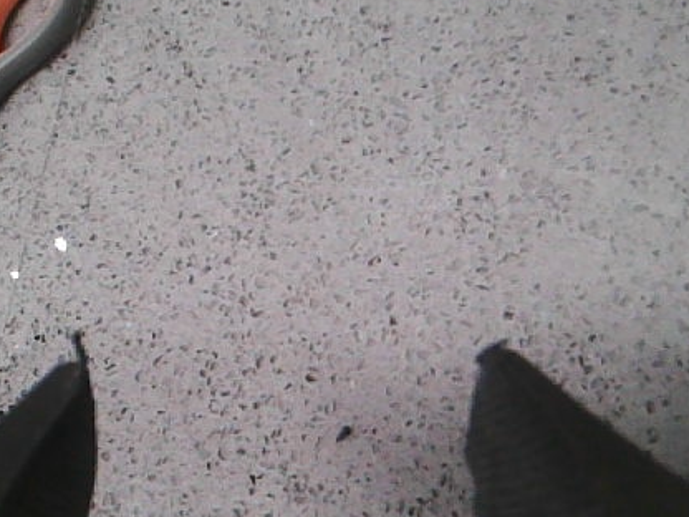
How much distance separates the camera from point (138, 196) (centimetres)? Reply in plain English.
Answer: Seen from the camera, point (138, 196) lies at a depth of 26.5 cm.
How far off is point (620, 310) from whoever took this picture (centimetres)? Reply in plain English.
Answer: In camera coordinates, point (620, 310) has a depth of 21.7 cm.
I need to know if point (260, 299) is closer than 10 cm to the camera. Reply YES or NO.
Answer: NO
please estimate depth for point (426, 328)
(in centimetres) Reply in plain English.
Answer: Seen from the camera, point (426, 328) lies at a depth of 22.6 cm.
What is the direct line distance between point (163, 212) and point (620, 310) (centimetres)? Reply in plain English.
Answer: The estimated distance from point (620, 310) to point (163, 212) is 13.9 cm.
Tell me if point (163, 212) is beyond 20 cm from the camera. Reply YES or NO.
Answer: YES
